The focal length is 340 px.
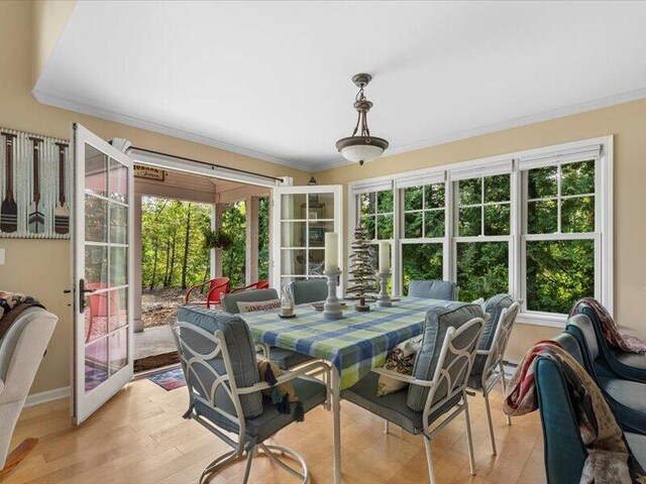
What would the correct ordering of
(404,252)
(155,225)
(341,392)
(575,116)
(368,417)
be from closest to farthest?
(341,392), (368,417), (575,116), (404,252), (155,225)

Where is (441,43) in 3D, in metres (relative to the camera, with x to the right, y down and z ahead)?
(0.74, -1.23, 2.13)

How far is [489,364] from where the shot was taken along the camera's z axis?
6.90ft

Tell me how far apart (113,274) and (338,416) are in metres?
2.39

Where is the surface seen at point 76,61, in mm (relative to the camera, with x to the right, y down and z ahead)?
(-1680, -1234, 2328)

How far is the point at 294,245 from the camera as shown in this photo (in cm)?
468

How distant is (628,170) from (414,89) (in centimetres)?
190

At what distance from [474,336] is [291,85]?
7.16 feet

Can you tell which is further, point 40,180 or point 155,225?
point 155,225

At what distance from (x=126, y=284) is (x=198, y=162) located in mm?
1479

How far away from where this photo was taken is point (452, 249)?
12.7ft

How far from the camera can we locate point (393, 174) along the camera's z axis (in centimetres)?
431

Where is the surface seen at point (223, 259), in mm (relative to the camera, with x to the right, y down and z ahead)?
(-2394, 425, 8234)

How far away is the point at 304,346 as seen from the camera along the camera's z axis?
168 centimetres

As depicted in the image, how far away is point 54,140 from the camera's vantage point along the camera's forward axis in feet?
9.25

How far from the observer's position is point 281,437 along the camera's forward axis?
2285mm

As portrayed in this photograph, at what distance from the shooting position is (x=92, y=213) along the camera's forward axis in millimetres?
2666

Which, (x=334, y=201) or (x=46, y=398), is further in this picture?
(x=334, y=201)

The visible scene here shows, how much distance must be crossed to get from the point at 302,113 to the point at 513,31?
1.77 m

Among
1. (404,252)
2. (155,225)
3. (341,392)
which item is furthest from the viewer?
(155,225)

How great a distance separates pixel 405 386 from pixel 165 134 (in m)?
3.29

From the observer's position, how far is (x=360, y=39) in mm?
2076
